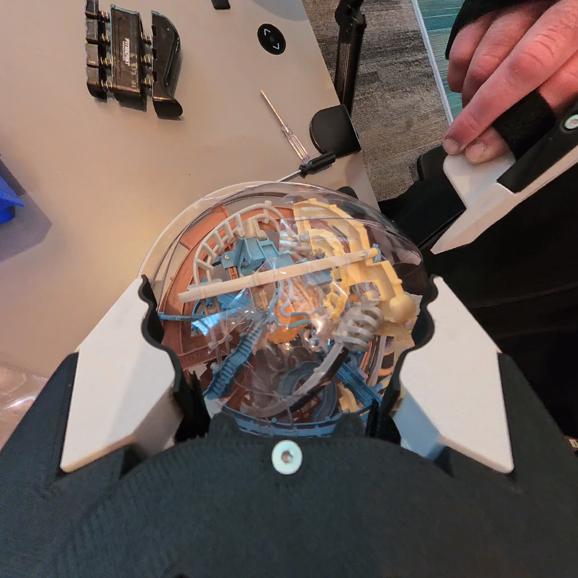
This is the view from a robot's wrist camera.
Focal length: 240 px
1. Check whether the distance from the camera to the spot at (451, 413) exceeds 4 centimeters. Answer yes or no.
Yes.
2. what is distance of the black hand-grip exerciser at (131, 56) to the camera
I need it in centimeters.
About 22.4 centimeters.
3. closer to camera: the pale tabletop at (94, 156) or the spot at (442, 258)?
The closer one is the pale tabletop at (94, 156).
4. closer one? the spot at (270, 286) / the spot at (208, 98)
The spot at (270, 286) is closer to the camera.
